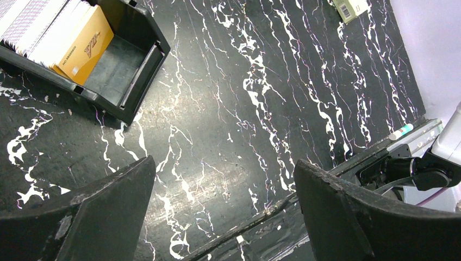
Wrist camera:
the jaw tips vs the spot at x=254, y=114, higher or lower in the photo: lower
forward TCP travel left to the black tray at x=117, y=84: 17 centimetres
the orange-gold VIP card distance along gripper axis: 16 centimetres
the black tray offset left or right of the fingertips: 14 centimetres to the left
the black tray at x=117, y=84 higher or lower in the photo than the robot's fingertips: higher
